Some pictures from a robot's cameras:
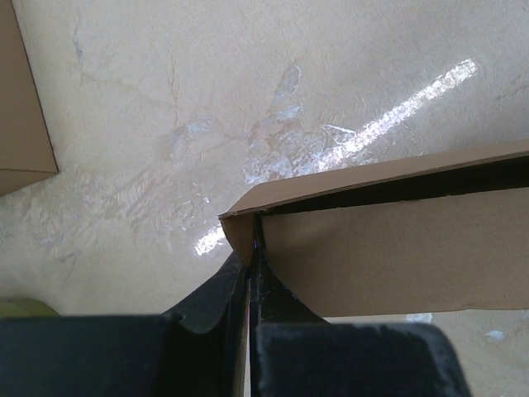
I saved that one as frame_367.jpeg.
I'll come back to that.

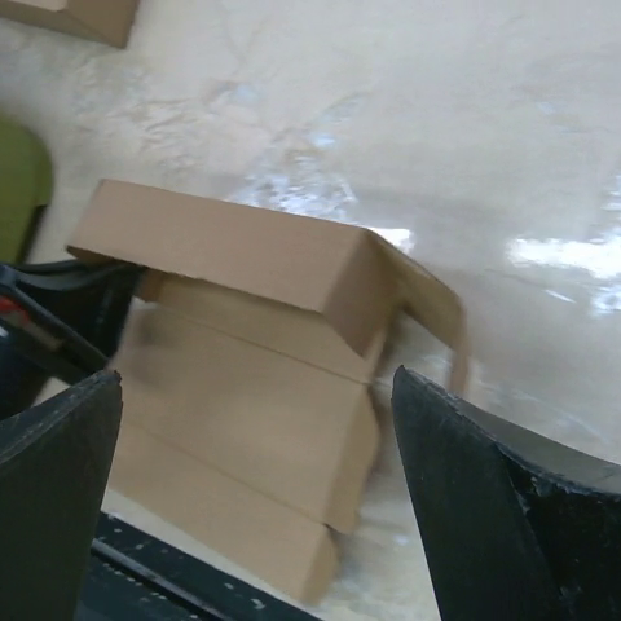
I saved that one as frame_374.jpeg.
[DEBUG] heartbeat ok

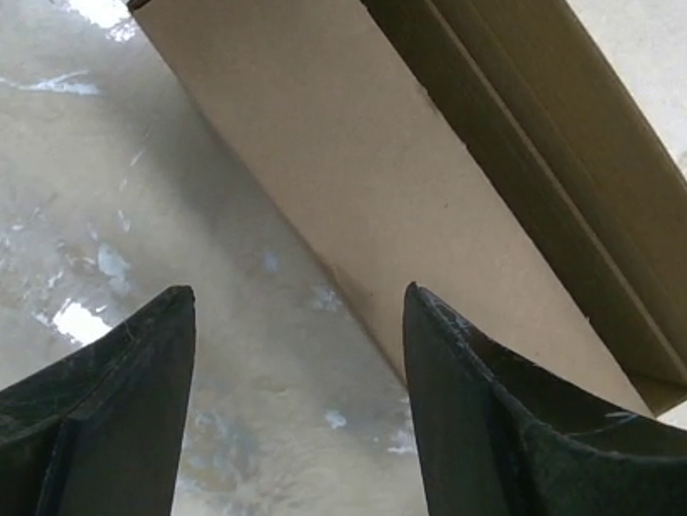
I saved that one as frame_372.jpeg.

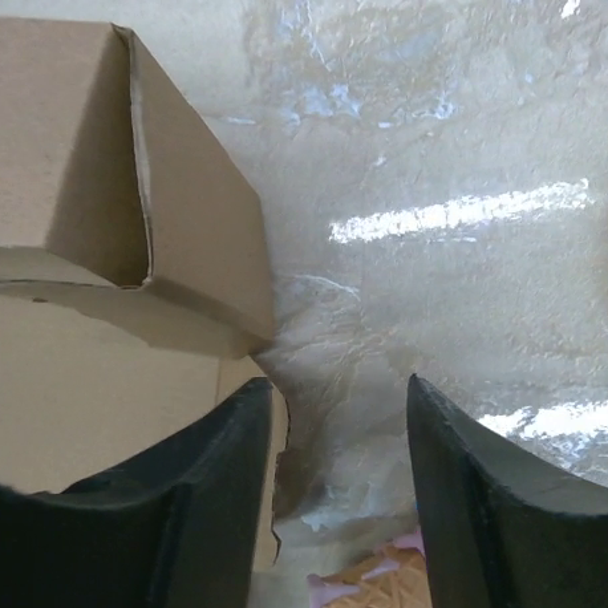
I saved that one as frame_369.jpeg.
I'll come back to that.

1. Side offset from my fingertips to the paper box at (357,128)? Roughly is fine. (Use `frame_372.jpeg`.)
Right: 15mm
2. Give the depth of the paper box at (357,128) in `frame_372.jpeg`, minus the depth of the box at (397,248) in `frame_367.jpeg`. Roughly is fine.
28mm
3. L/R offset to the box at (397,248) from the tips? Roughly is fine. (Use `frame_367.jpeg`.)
Right: 64mm
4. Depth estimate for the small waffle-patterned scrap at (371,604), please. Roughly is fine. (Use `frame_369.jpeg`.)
158mm
